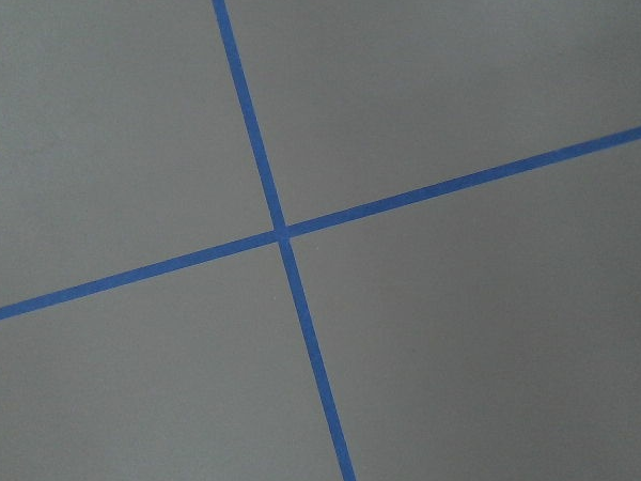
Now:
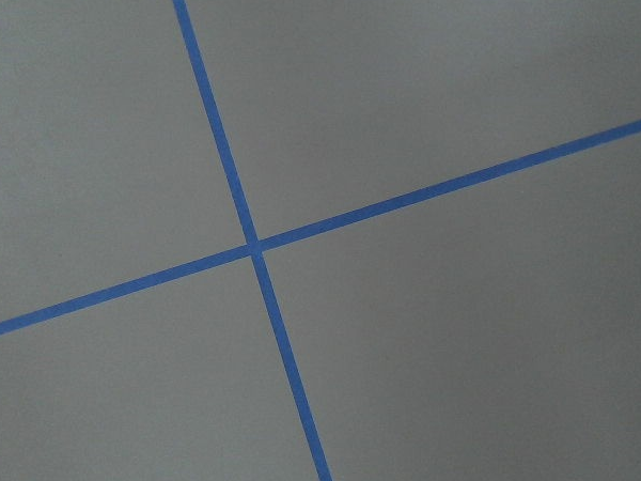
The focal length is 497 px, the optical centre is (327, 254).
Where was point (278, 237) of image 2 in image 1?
[306, 224]
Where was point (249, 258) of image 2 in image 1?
[276, 244]
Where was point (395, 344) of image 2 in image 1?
[423, 337]
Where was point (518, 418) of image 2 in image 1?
[546, 417]
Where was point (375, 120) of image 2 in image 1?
[410, 105]
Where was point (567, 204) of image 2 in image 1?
[607, 199]
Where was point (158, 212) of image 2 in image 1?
[185, 194]
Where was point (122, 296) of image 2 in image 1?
[146, 278]
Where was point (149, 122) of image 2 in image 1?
[177, 101]
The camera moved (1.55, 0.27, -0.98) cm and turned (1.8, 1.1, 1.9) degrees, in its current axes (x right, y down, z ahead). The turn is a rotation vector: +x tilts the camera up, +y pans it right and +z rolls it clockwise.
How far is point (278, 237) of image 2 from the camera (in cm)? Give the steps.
Same point in image 1: (306, 224)
Lens distortion: small
Without the rotation = (306, 224) rotated by (-1.8, -1.1, -1.9) degrees = (296, 240)
Shift in x = 296 - 278 = 18 px
Pixels from centre = 296 - 327 = -31 px
Depth = (focal length * move right - pixels from centre * move ahead) / shift = (497 * 1.55 - (-31) * (-0.98)) / 18 = (770.35 - 30.38) / 18 = 739.97 / 18 = 41.1 cm
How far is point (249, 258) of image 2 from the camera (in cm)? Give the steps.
Same point in image 1: (276, 244)
Lens distortion: small
Without the rotation = (276, 244) rotated by (-1.8, -1.1, -1.9) degrees = (266, 261)
Shift in x = 266 - 249 = 17 px
Pixels from centre = 266 - 327 = -61 px
Depth = (focal length * move right - pixels from centre * move ahead) / shift = (497 * 1.55 - (-61) * (-0.98)) / 17 = (770.35 - 59.78) / 17 = 710.57 / 17 = 41.8 cm
